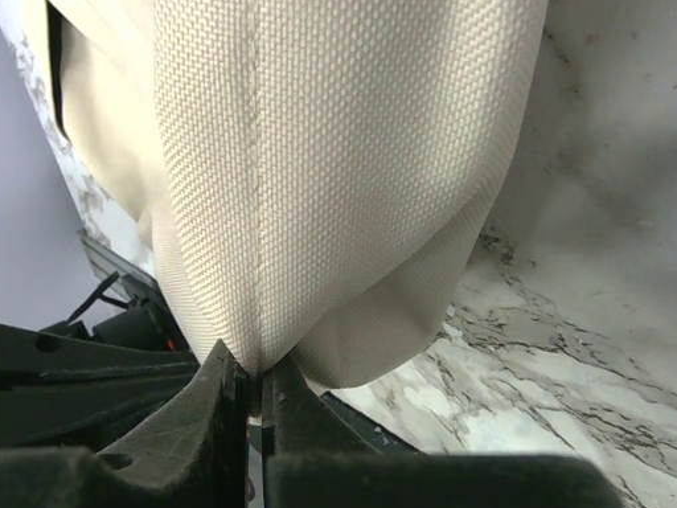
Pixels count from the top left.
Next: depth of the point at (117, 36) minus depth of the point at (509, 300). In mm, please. 87
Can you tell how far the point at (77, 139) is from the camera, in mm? 323
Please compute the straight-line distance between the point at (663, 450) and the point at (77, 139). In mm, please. 313
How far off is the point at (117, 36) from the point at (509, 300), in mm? 211
